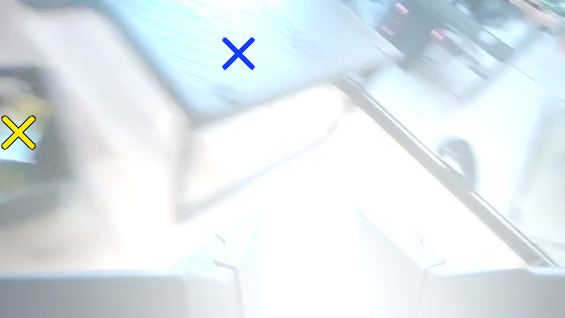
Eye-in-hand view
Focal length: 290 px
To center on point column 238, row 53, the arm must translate left.
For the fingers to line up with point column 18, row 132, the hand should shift 202 millimeters left.
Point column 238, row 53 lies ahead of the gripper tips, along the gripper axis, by 94 millimeters.
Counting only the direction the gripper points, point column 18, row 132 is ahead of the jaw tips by 97 millimeters.
